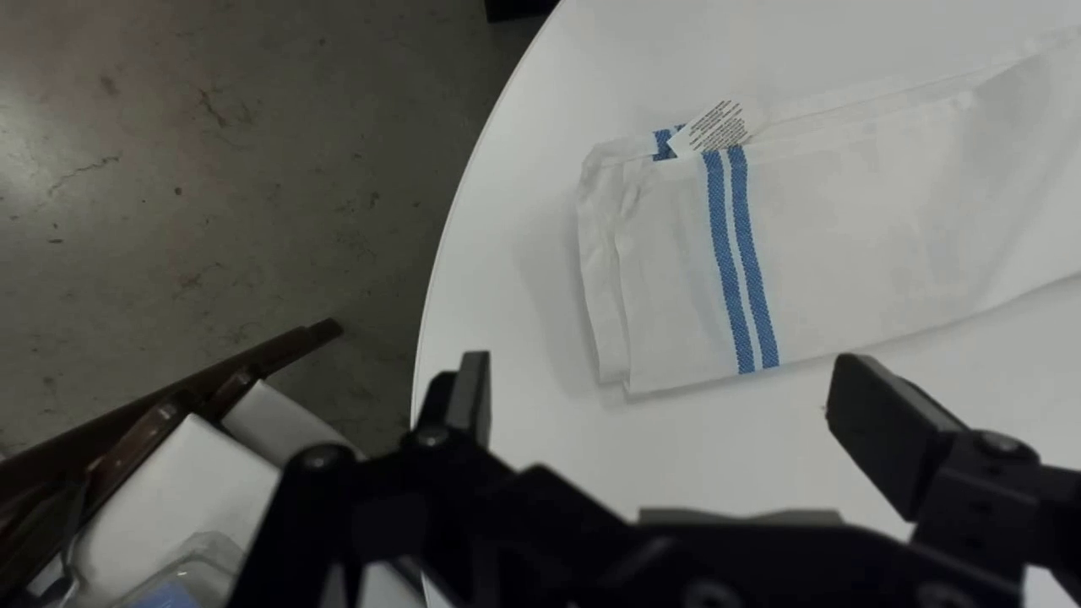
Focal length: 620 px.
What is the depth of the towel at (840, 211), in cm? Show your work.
Real size ≈ 15.4 cm
Edges: (813, 99), (873, 343)
Size in the image = √((873 - 813)² + (343 - 99)²) = 251 px
Distance = focal length × real size / size in the image = 620 × 15.4 / 251 = 38.0 cm
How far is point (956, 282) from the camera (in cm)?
37.7
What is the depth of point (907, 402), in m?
0.131
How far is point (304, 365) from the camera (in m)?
1.127
